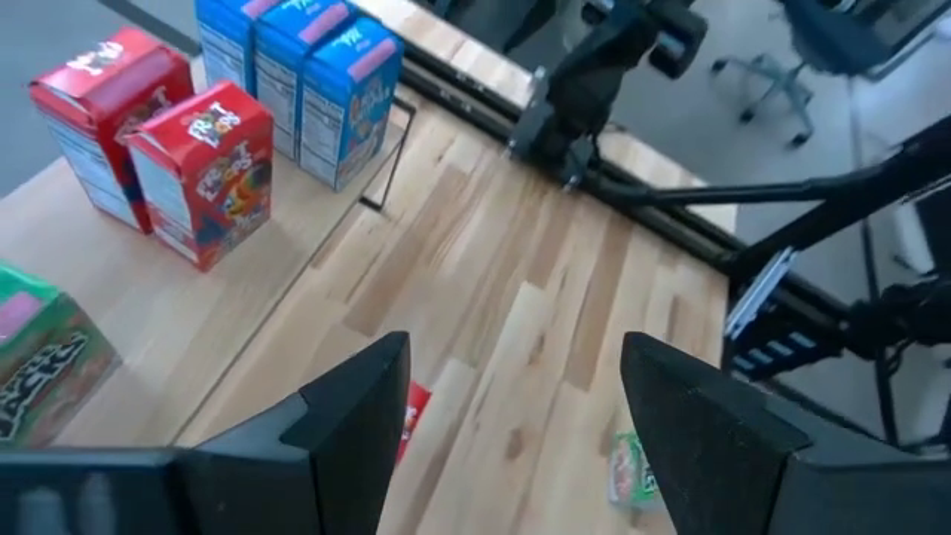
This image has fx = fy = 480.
How much should the claw move across and up or down to aim at the green box at x=36, y=364? I need it in millimetres. Number only. Count left and down as positive. (227, 67)
How much more must the gripper move forward for its fingers to be level with the green box at x=36, y=364? I need it in millimetres. Number only. 106
